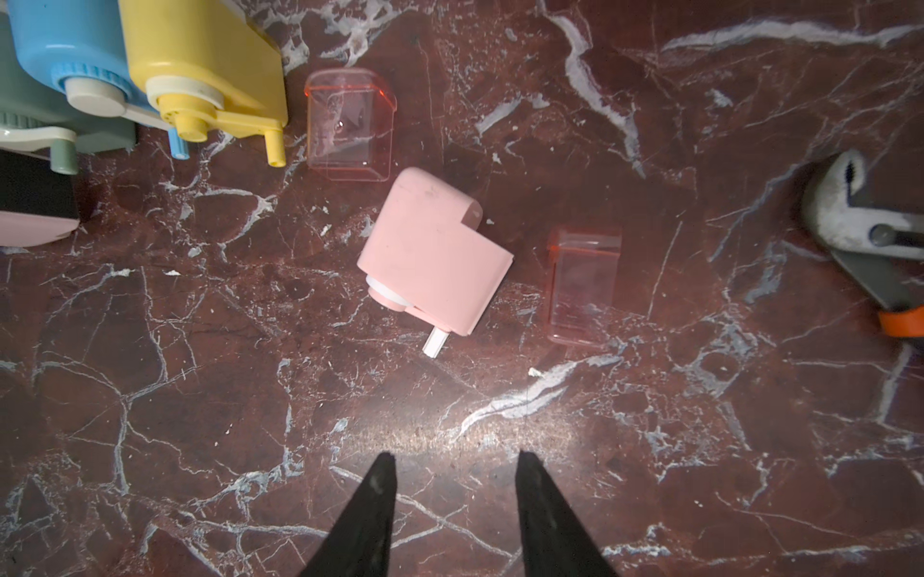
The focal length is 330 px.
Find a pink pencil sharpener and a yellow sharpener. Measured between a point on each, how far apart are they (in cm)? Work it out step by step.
Pink pencil sharpener: pixel (435, 255), depth ≈ 17.5 cm
Yellow sharpener: pixel (200, 65), depth ≈ 17.8 cm
Gap across the image ≈ 16.2 cm
Depth gap = 17.8 − 17.5 = 0.3 cm
Total distance = √(gap across the image² + depth gap²) = √(16.2² + 0.3²) = 16.2 cm
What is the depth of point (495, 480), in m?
0.229
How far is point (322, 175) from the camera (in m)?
0.245
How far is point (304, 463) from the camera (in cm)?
25.5
